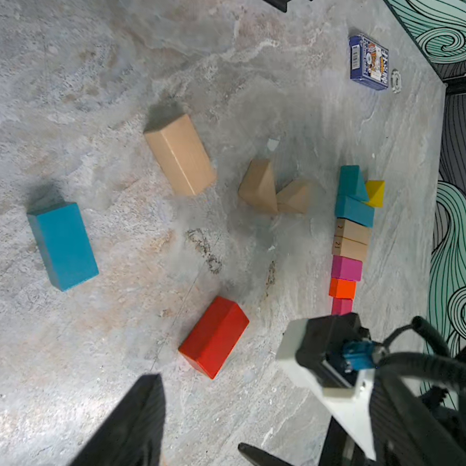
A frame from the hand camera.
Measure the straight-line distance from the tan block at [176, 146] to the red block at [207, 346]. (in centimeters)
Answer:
16.4 centimeters
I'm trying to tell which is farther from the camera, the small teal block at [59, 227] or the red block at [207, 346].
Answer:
the red block
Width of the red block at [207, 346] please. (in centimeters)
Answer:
3.9 centimeters
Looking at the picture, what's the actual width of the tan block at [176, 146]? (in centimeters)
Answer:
3.9 centimeters
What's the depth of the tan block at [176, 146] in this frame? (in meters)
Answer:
0.280 meters
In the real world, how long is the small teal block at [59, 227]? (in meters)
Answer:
0.049 meters
